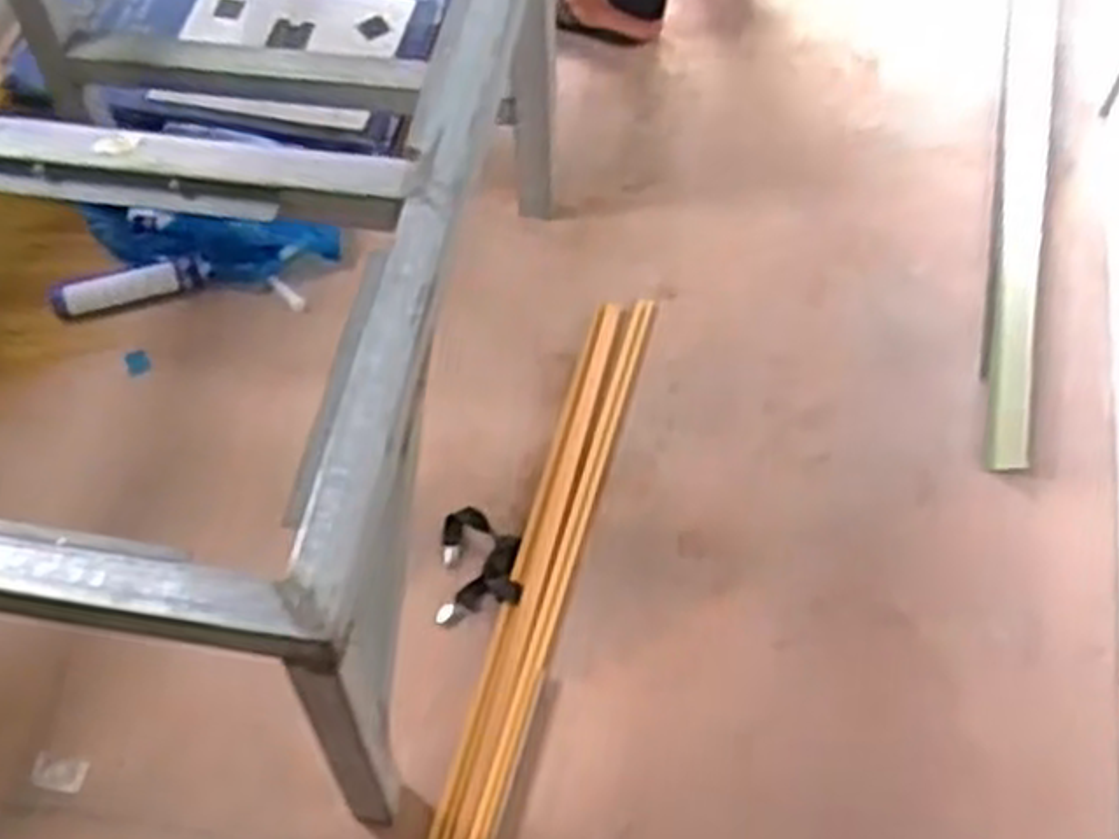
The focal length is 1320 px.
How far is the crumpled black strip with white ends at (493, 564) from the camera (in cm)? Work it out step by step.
Edges: (461, 508), (461, 623)
True size ≈ 14.1 cm
Apparent size = 623 - 508 = 115 px
Depth = focal length × true size / apparent size = 1320 × 14.1 / 115 = 161.8 cm
